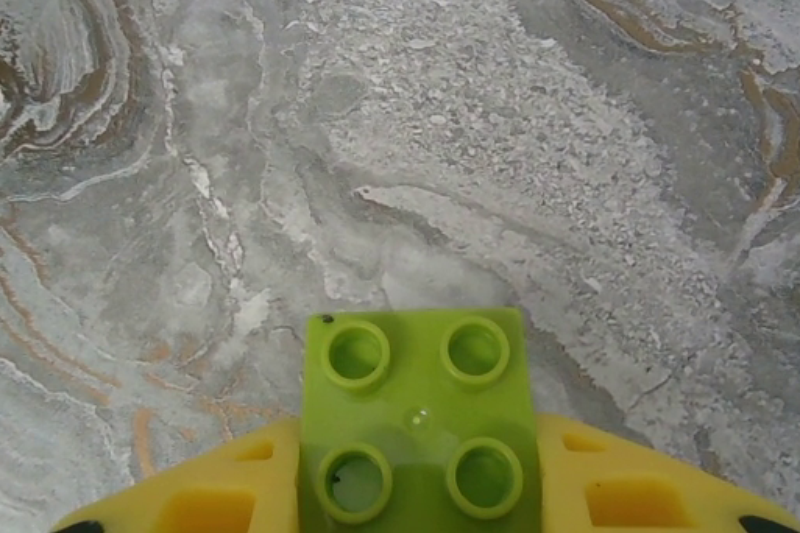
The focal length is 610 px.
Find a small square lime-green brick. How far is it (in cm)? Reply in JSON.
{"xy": [417, 415], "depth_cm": 8.1}
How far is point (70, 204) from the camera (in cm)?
12.9
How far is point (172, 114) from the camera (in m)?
0.136
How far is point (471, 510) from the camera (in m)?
0.072
